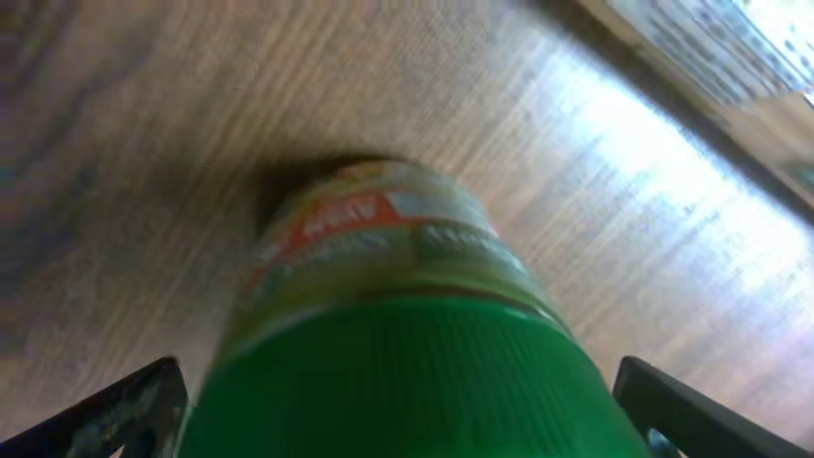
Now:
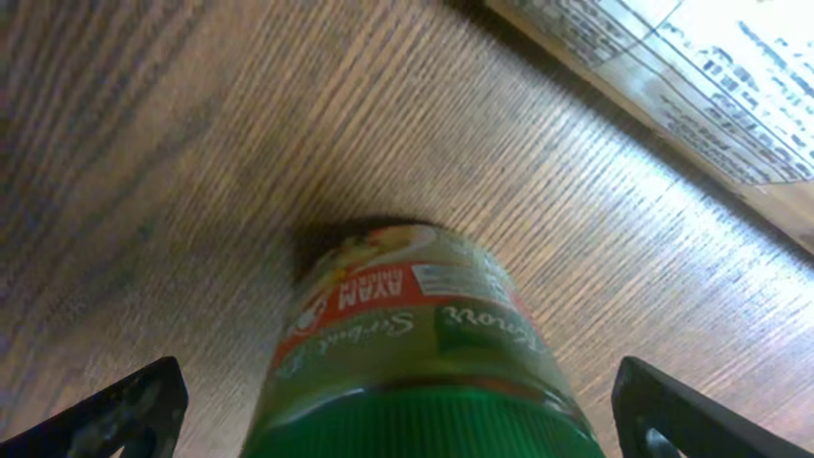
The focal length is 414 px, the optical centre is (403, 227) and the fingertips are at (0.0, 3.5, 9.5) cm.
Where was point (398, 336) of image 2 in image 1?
[373, 253]
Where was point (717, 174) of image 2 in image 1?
[700, 96]
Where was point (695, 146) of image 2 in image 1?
[678, 60]
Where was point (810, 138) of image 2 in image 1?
[803, 42]
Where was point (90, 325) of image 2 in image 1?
[29, 289]
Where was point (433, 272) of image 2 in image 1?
[409, 197]
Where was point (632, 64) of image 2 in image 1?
out of view
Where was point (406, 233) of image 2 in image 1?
[378, 167]
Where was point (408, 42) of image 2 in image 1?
out of view
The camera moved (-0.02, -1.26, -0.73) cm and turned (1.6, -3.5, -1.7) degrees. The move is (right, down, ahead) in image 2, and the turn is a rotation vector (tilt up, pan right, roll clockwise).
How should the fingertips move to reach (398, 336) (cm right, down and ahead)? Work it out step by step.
Match in image 1: (373, 253)
Lens distortion: small
Without the rotation = (373, 253) rotated by (-1.6, 3.5, 1.7) degrees = (397, 264)
Disparity in y = 264 - 336 = -72 px
Pixels from centre = 264 - 227 = 37 px
Depth = (focal length × move down - pixels from centre × move ahead) / disparity = (414 × (-1.26) - 37 × (-0.73)) / (-72) = (-521.64 - (-27.01)) / (-72) = -494.63 / (-72) = 6.9 cm
Right of the camera = (x - centre x) × depth / focal length = (398 - 403) × 6.9 / 414 = -0.1 cm
Down from the camera = (y - centre y) × depth / focal length = (336 - 227) × 6.9 / 414 = 1.8 cm
Offset = (right, down, depth) - fingertips = (-0.1, 1.8, 6.9) - (0.0, 3.5, 9.5) = (-0.1, -1.7, -2.6) cm
If I closed now, would that point be between the fingertips? no
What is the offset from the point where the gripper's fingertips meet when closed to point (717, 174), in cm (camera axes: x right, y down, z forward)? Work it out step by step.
Match in image 1: (700, 96)
Lens distortion: small
Without the rotation = (700, 96) rotated by (-1.6, 3.5, 1.7) degrees = (741, 112)
Disparity in y = 112 - 174 = -62 px
Pixels from centre = 112 - 227 = -115 px
Depth = (focal length × move down - pixels from centre × move ahead) / disparity = (414 × (-1.26) - (-115) × (-0.73)) / (-62) = (-521.64 - 83.95) / (-62) = -605.59 / (-62) = 9.8 cm
Right of the camera = (x - centre x) × depth / focal length = (717 - 403) × 9.8 / 414 = 7.4 cm
Down from the camera = (y - centre y) × depth / focal length = (174 - 227) × 9.8 / 414 = -1.3 cm
Offset = (right, down, depth) - fingertips = (7.4, -1.3, 9.8) - (0.0, 3.5, 9.5) = (7.4, -4.8, 0.3) cm
If I closed now, would that point be between the fingertips? no
